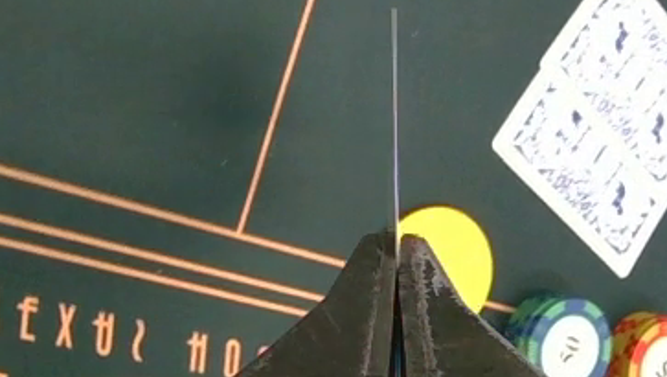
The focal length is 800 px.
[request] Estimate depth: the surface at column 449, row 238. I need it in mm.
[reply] About 288 mm.
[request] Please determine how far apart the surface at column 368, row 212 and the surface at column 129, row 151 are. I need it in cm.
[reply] About 8.3 cm.
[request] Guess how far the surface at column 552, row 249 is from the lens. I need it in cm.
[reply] About 31.1 cm.
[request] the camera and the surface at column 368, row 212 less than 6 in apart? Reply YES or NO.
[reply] NO.
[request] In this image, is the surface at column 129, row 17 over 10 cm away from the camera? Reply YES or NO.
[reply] YES.
